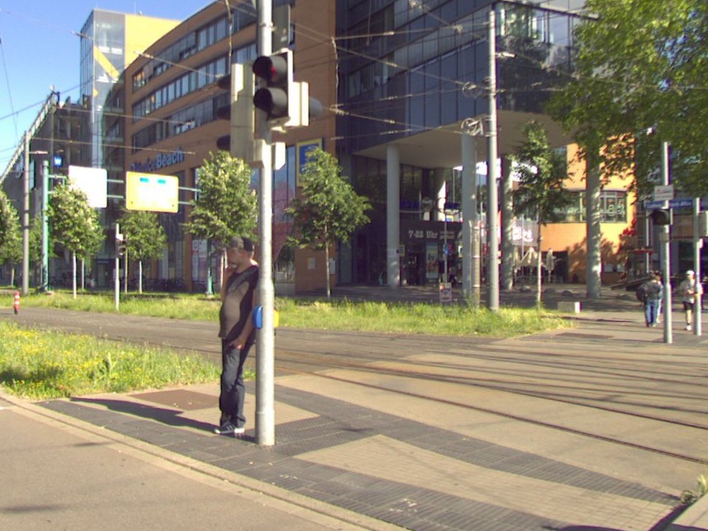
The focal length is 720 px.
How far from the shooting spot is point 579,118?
1311 inches

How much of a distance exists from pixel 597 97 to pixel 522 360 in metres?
23.8

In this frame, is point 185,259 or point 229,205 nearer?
point 229,205

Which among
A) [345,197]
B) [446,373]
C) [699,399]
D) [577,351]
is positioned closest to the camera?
[699,399]

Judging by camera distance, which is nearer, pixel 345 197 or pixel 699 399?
pixel 699 399

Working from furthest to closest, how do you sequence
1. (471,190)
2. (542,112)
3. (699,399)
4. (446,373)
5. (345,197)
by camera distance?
(471,190) > (345,197) > (542,112) > (446,373) > (699,399)

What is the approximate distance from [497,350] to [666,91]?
2282 cm

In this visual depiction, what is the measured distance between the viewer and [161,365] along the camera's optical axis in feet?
37.6

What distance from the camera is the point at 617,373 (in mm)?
12719

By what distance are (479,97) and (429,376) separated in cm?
1438

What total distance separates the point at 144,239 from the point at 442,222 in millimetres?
23866

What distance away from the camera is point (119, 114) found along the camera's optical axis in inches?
2981

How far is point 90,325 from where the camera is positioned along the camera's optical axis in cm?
2300

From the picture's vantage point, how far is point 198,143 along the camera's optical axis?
59479 mm

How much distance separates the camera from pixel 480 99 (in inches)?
947

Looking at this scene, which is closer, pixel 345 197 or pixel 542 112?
pixel 542 112

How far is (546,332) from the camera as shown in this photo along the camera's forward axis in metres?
20.5

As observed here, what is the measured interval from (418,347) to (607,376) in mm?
5193

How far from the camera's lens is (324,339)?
18.9 meters

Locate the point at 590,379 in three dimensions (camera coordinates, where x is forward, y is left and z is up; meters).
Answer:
(11.90, -3.62, -1.72)

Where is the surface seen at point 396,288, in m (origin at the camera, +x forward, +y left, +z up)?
(48.19, -2.65, -1.42)

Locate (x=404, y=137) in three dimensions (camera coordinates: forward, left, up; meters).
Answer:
(46.38, -3.08, 7.87)

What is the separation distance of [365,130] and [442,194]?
11970 millimetres
